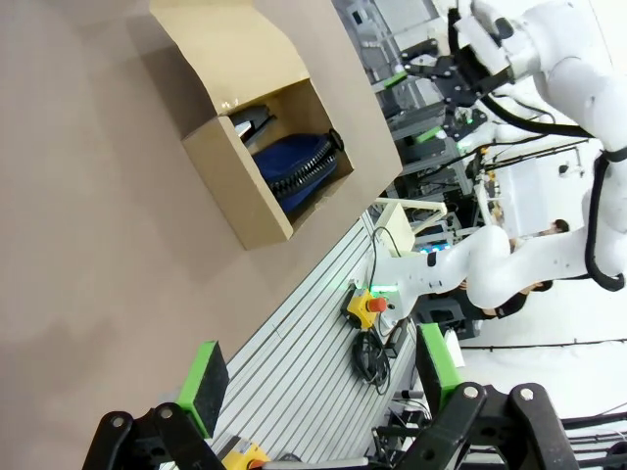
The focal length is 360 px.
- When you look at this picture and think about how far things are from the camera, which would you say is nearer, the surface at column 110, row 44 or the surface at column 385, row 166?
- the surface at column 110, row 44
- Is the surface at column 407, row 350 nearer the camera than the surface at column 434, row 177, or is it the reverse?
- the surface at column 407, row 350
- Tell me the distance from the viewpoint to the surface at column 70, row 325. [centimeters]
- 29.5 cm
- Camera-to-surface at column 374, row 248 range (centimeters)?
- 105.9 cm
- Give me the depth of the surface at column 13, row 288. [centimeters]
- 25.2 cm
